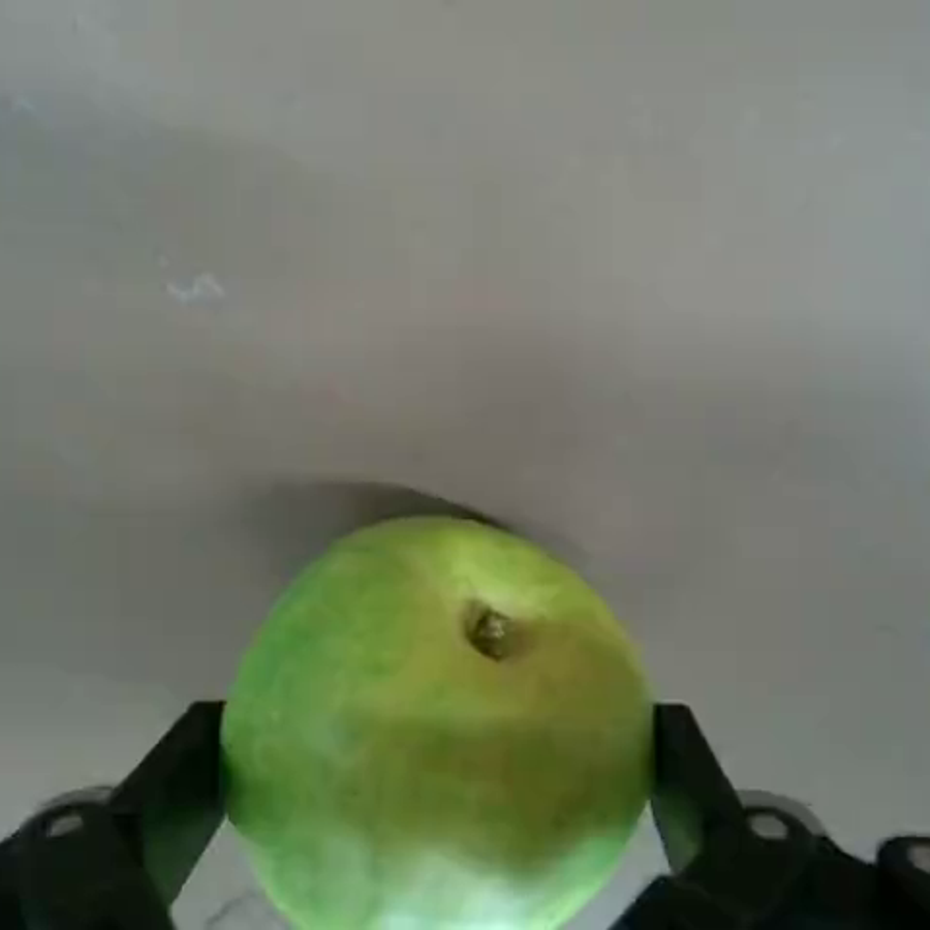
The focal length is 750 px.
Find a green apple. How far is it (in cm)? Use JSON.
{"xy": [436, 715], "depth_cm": 11.6}
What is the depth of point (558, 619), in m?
0.135
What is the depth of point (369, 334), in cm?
15.6
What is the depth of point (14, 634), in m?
0.177
